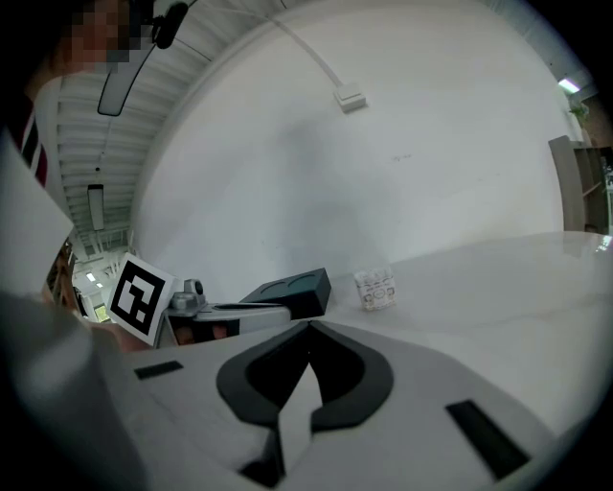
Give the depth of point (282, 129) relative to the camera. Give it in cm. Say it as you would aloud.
forty-six centimetres

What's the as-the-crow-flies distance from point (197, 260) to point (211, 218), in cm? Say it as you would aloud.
thirty-four centimetres

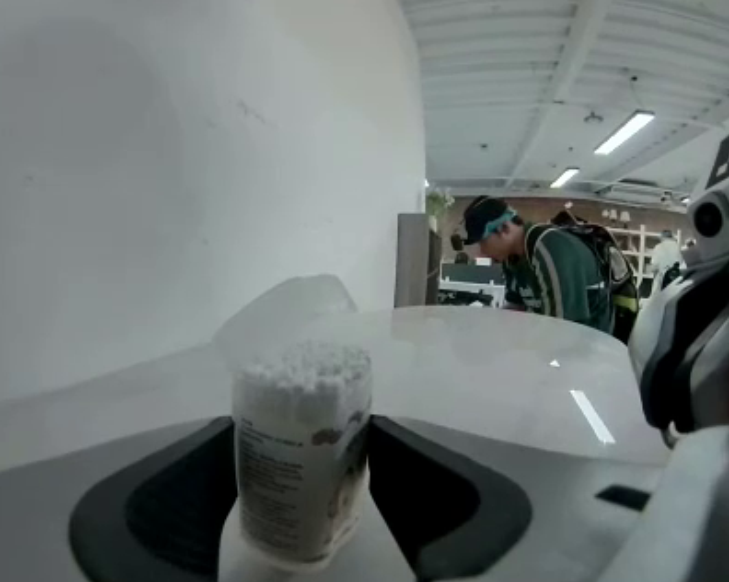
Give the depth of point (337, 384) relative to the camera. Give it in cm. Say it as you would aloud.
eight centimetres

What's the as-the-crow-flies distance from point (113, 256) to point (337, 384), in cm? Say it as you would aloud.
twenty-four centimetres

